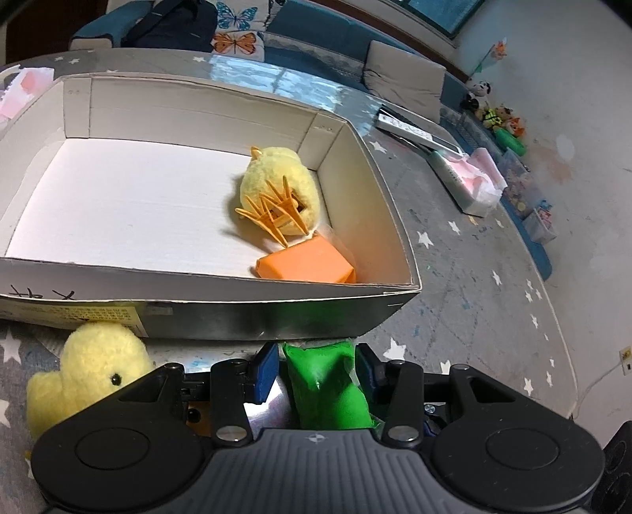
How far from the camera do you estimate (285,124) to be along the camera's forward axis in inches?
9.58

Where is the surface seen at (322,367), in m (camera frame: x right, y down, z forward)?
(0.002, 0.048, 0.155)

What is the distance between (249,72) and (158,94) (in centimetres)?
25.3

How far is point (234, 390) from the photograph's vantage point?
0.262 ft

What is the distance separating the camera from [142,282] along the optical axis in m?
0.095

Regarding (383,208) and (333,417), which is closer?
(333,417)

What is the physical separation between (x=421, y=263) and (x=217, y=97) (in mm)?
254

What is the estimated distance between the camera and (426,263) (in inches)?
11.71

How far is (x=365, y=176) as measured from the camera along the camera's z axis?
22.1 centimetres

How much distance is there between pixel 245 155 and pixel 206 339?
0.185m

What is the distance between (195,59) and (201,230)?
0.353 meters

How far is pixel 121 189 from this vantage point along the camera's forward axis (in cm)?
18.3

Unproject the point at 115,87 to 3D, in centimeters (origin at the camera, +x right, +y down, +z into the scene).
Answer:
(-16.9, -15.9, 16.1)

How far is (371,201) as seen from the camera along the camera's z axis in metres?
0.212

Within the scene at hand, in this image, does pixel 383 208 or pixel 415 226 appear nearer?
pixel 383 208

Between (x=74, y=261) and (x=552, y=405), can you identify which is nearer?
(x=74, y=261)

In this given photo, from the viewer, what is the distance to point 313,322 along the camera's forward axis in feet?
0.517
